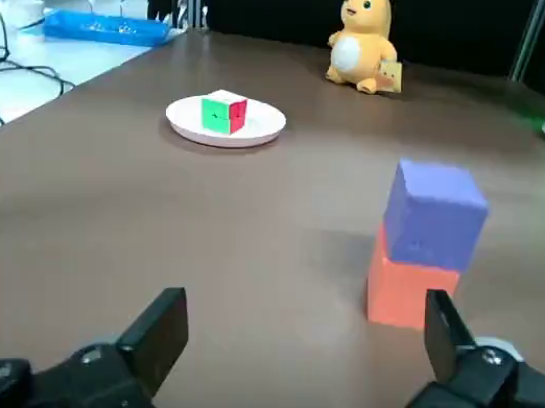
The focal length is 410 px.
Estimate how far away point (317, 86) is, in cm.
96.3
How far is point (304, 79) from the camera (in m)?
1.003
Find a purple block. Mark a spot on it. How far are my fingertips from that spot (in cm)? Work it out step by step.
Where the fingertips would meet: at (309, 294), depth ~ 15.6 cm
Purple block: at (432, 214), depth ~ 28.6 cm
Ahead = object depth - fingertip depth = 28.6 - 15.6 = 13.0 cm
Right of the fingertips ~ 8.0 cm
Down from the fingertips ~ -1.5 cm
Straight-line distance = sqrt(ahead**2 + right**2 + down**2) = sqrt(13.0**2 + 8.0**2 + (-1.5)**2) = 15.3 cm
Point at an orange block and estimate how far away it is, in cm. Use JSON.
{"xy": [404, 295], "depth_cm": 32.0}
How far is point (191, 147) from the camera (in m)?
0.568
